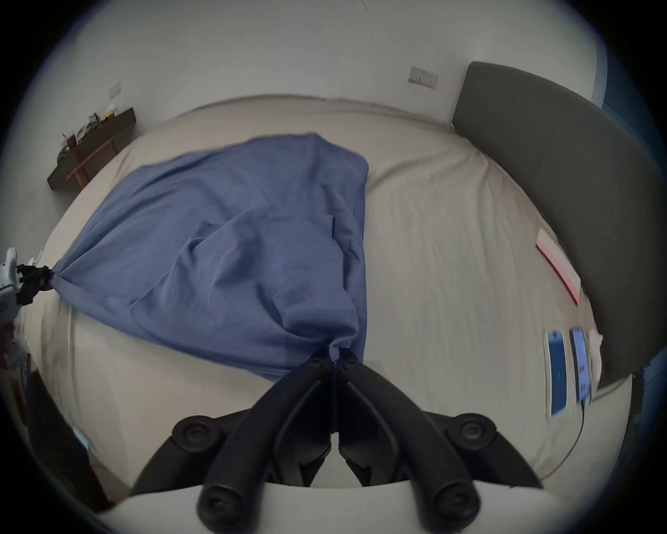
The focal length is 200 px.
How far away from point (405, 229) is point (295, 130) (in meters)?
0.443

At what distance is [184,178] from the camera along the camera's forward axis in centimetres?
28.3

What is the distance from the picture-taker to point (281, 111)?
0.619 m

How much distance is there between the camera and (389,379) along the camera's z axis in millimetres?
159

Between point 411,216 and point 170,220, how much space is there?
371mm

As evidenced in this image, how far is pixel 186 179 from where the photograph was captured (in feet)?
0.922

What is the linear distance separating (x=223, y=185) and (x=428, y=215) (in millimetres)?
336

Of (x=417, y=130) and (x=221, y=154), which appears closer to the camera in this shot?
(x=221, y=154)

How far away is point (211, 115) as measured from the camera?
649 mm

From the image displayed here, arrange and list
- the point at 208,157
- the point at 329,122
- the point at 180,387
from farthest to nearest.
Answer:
1. the point at 329,122
2. the point at 208,157
3. the point at 180,387

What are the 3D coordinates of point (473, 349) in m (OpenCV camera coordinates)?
(0.160, 0.094, 0.177)

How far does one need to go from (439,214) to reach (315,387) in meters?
0.328

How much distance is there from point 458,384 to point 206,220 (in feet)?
1.179

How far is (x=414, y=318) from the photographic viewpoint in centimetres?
19.6

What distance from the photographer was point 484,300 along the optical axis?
214mm

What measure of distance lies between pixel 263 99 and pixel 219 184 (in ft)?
3.374

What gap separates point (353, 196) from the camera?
0.896 feet

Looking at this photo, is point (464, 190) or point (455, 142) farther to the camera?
point (455, 142)

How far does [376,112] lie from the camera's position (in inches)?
27.96

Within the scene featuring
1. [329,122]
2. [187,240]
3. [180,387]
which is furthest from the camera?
[329,122]

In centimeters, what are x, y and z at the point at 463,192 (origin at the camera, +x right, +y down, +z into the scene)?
(29.8, -17.2, 36.7)

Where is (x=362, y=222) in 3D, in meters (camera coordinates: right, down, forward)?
(0.039, -0.060, 0.256)

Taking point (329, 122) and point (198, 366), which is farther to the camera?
point (329, 122)
